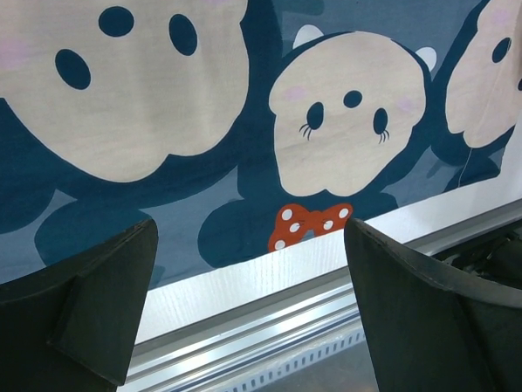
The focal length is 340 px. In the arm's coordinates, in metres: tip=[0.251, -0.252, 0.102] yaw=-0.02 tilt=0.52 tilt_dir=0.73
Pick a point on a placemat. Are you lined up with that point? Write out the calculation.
Placemat: pixel (251, 104)
Where the gripper would land: (199, 152)
Error right in the picture ~ 0.035 m
Error up in the picture ~ 0.027 m
Picture right, in the arm's axes = (cos(yaw), sin(yaw)) = (cos(-0.02), sin(-0.02)) = (1.000, -0.020)
Picture up, in the arm's axes = (-sin(yaw), cos(yaw)) = (0.020, 1.000)
Move = error right * picture right + error up * picture up = 0.035 * (1.000, -0.020) + 0.027 * (0.020, 1.000) = (0.036, 0.026) m
New position = tip + move = (0.251, -0.252) + (0.036, 0.026) = (0.287, -0.226) m
Length of the move = sqrt(0.036**2 + 0.026**2) = 0.044 m
Lined up (within 0.02 m)? 0.044 >= 0.02, so no
